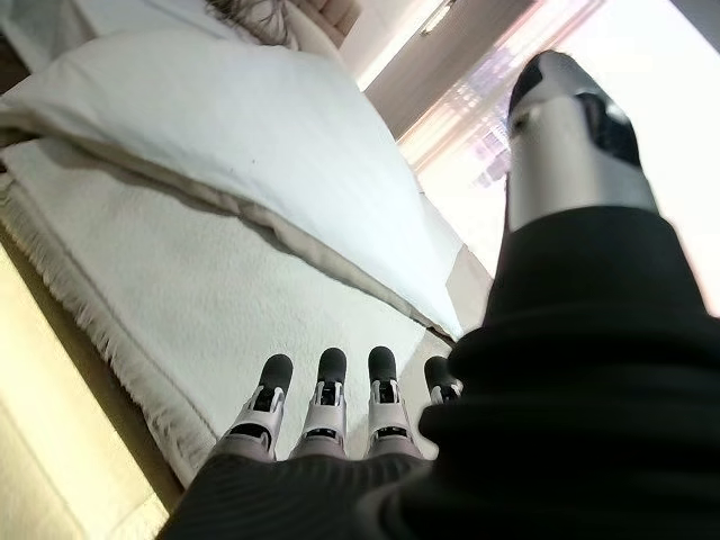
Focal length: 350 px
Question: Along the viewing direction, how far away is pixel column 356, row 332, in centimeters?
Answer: around 57.3 cm

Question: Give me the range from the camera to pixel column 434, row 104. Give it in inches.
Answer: around 120.8 in

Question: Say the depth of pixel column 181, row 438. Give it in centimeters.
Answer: around 47.3 cm

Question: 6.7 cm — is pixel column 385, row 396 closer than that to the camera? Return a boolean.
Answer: false

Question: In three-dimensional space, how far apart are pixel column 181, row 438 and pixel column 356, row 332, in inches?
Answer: around 11.3 in

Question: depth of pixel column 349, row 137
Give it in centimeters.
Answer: around 98.6 cm

